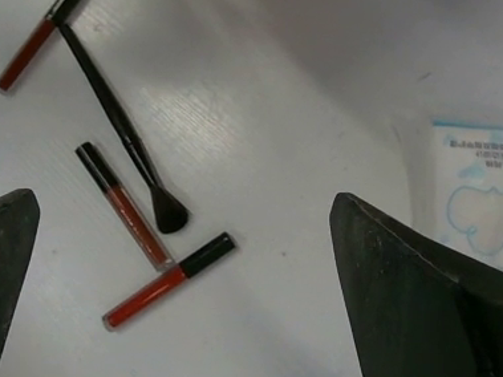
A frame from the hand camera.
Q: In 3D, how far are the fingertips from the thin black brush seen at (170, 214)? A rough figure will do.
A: 8 in
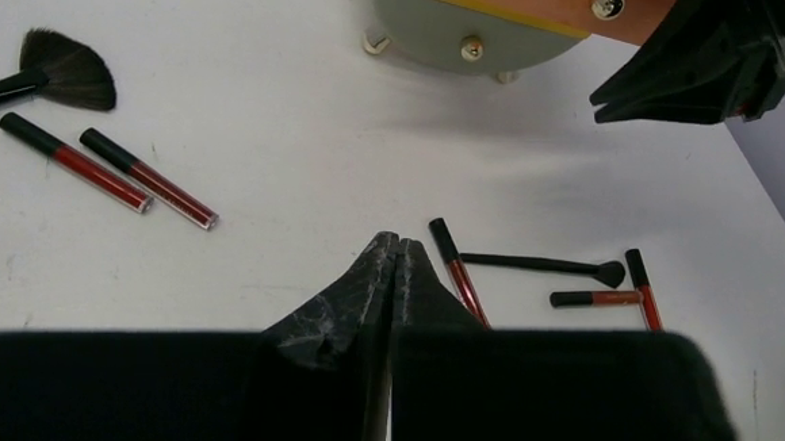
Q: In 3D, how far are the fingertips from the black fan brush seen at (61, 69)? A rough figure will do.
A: 14 in
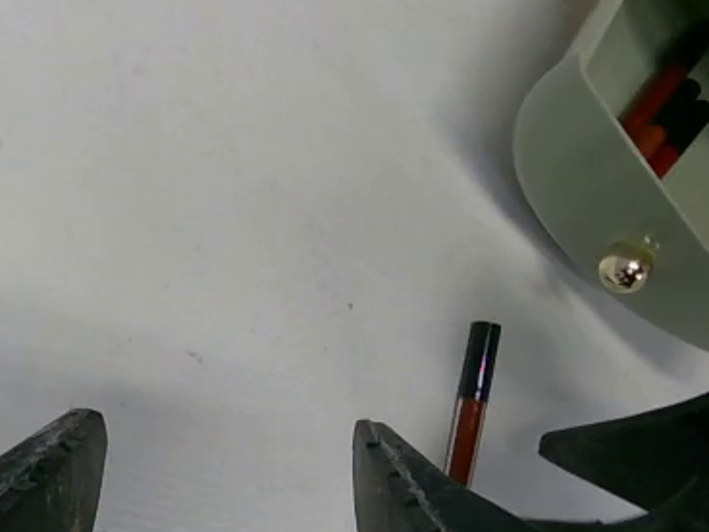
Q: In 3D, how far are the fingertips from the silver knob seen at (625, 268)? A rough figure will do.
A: 10 in
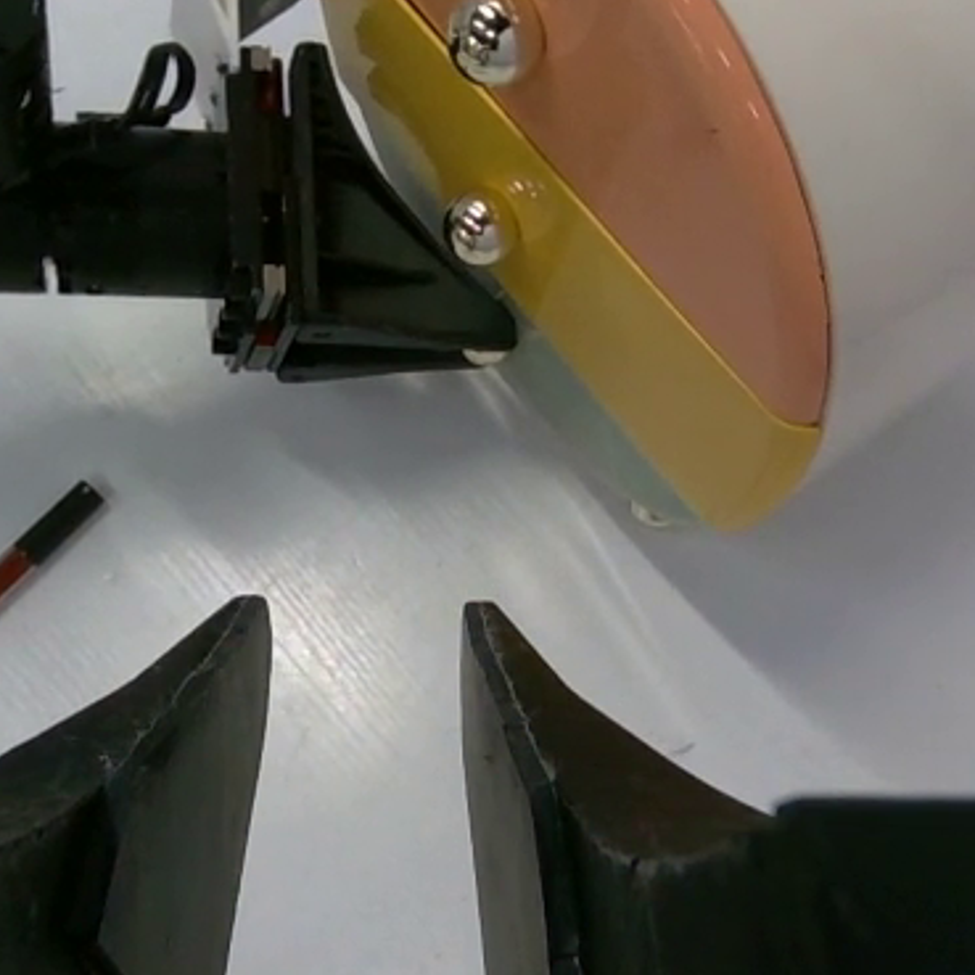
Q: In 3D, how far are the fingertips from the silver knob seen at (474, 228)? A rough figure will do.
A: 7 in
